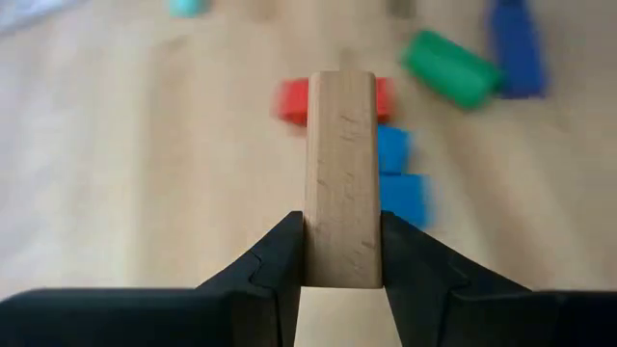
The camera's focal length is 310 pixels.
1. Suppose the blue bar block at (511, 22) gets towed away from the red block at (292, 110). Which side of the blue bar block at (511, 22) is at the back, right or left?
left
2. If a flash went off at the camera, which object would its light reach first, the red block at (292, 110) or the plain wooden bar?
the plain wooden bar
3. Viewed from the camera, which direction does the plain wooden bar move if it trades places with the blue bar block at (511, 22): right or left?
right
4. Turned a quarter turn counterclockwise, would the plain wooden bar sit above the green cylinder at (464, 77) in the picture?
no
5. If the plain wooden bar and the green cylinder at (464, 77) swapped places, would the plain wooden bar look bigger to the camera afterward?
no
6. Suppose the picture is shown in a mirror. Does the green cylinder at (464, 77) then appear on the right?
no
